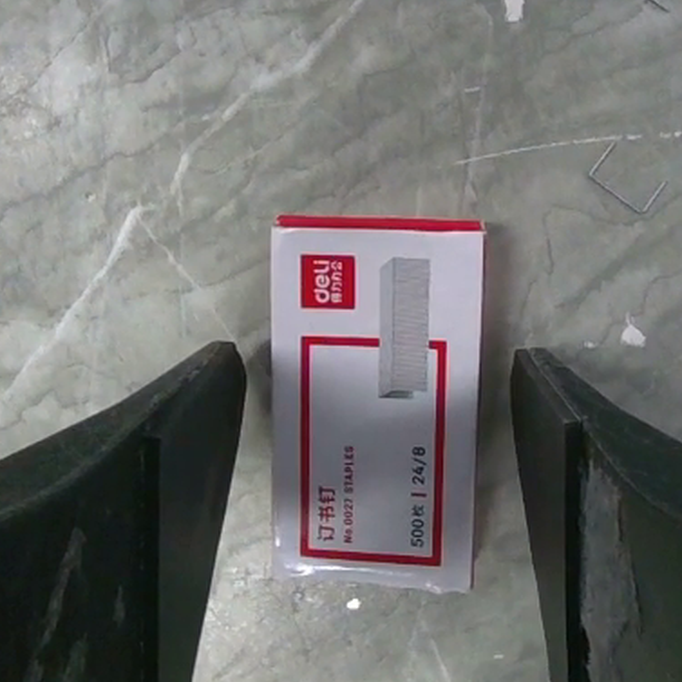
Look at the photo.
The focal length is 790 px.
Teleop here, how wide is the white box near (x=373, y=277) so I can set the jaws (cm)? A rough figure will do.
Around 4 cm.
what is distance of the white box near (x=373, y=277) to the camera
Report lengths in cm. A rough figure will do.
Around 14 cm.
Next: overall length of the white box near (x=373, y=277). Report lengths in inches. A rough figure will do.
Around 3 in.
